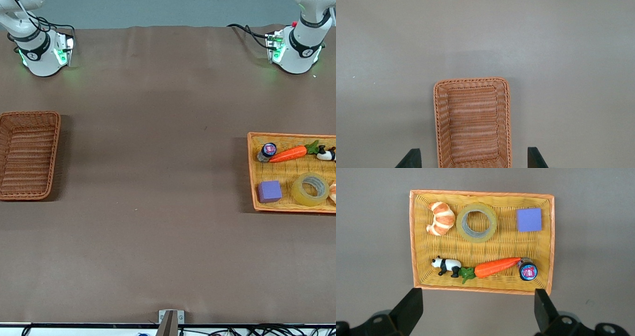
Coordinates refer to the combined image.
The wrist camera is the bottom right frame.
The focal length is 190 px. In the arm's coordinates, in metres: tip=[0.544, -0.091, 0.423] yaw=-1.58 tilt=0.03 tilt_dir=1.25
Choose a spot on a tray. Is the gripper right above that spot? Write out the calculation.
Tray: pixel (479, 193)
Where the gripper would land: (491, 237)
Gap right in the picture ≈ -0.030 m
Gap up in the picture ≈ 0.128 m
Picture right, in the arm's axes = (cos(yaw), sin(yaw)) = (cos(-1.58), sin(-1.58)) = (-0.009, -1.000)
Picture up, in the arm's axes = (-sin(yaw), cos(yaw)) = (1.000, -0.009)
Move = gap right · picture right + gap up · picture up = -0.030 · (-0.009, -1.000) + 0.128 · (1.000, -0.009) = (0.128, 0.029) m
Target = tip + move = (0.544, -0.091) + (0.128, 0.029) = (0.672, -0.062) m
Distance to move = √(0.128² + 0.029²) = 0.131 m
Lined up (within 0.02 m)? 0.131 ≥ 0.02, so no
